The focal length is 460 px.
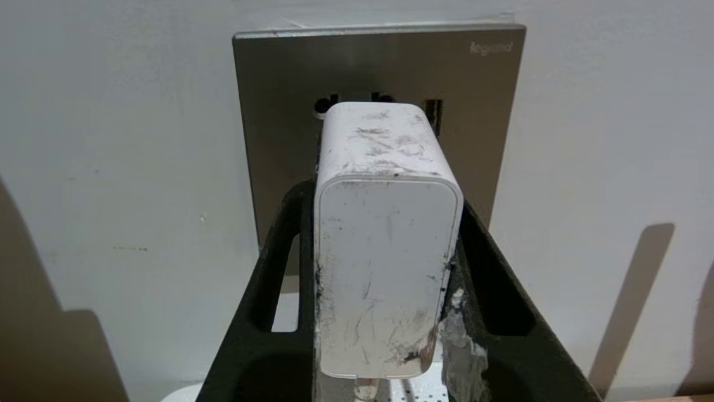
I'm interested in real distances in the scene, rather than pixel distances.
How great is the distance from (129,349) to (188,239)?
0.229 ft

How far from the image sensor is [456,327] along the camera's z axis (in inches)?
3.75

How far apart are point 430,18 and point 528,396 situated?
4.34 inches

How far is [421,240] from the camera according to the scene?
0.096 metres

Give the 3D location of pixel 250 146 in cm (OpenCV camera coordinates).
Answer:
(-3.4, -1.7, 14.5)

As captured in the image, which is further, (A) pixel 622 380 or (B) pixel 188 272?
(A) pixel 622 380

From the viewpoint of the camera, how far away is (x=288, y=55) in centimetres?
13.3

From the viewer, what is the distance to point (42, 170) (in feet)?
0.497

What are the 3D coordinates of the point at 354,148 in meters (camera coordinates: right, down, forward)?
(-0.001, -0.011, 0.098)

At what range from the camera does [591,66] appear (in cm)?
15.4

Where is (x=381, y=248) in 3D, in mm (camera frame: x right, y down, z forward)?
(5, 10, 96)

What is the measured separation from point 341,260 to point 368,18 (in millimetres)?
79

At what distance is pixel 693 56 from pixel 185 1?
0.163 metres

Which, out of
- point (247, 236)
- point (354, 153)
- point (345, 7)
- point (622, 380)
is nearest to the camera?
point (354, 153)

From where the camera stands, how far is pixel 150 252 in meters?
0.173

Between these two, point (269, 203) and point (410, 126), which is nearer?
point (410, 126)

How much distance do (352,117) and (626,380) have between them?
0.225 m

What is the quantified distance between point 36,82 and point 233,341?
116 millimetres

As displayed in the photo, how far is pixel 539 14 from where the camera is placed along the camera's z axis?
144 mm

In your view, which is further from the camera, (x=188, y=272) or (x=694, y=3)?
(x=188, y=272)

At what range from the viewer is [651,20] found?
14.9 cm

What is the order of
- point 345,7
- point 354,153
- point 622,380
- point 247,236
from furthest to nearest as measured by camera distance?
point 622,380
point 247,236
point 345,7
point 354,153

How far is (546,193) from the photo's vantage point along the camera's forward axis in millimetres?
177
